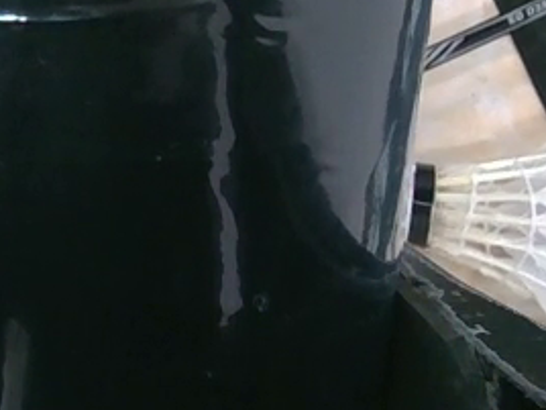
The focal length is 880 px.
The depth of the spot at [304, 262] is 8 centimetres.
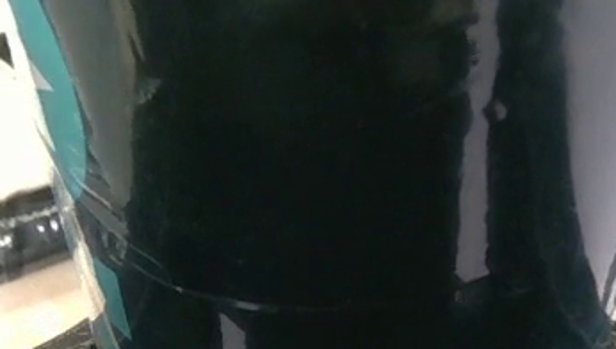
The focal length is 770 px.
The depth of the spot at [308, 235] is 6 centimetres.
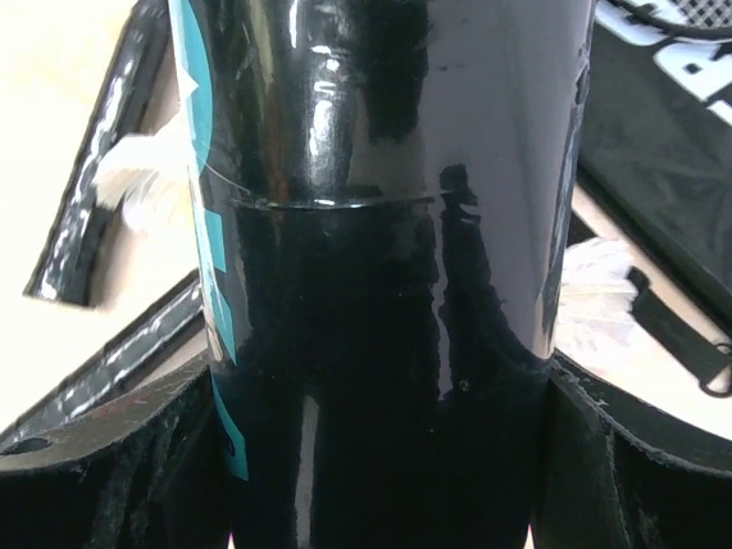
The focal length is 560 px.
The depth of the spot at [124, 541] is 8 centimetres.
